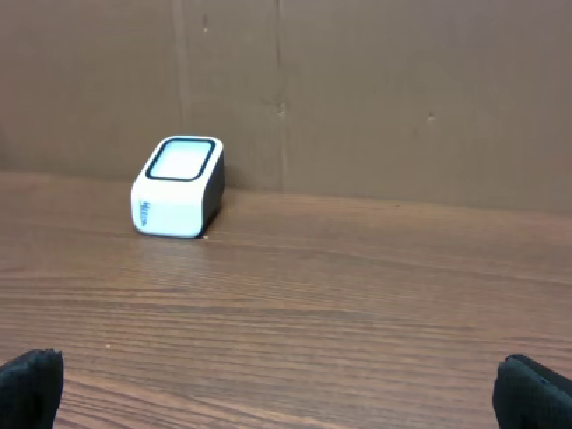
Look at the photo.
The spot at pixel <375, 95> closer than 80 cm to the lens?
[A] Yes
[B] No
A
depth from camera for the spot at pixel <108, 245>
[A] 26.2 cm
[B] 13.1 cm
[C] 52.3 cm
C
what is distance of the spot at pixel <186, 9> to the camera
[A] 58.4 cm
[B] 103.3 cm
A
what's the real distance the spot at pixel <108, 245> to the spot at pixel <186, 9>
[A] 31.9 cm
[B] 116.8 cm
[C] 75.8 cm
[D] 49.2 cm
A
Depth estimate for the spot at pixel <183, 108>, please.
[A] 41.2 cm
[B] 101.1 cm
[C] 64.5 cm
C
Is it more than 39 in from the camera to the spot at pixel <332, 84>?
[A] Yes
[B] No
B
